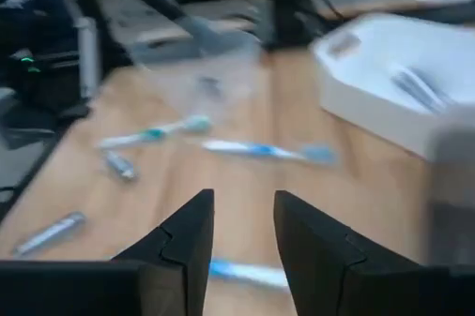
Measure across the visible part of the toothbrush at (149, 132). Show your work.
Physical span: about 16.7 cm
Endpoints: (101, 141), (210, 122)
Span in the image = sqrt((210 - 101)^2 + (141 - 122)^2) = 111 px
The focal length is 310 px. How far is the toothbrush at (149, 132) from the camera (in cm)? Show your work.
Distance from the camera = focal length * physical span / span in the image = 310 * 16.7 / 111 = 46.6 cm
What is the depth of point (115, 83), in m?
0.590
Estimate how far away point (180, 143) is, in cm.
41.3
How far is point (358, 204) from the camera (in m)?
0.293
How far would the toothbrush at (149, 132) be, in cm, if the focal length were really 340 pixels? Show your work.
Distance from the camera = focal length * physical span / span in the image = 340 * 16.7 / 111 = 51.2 cm
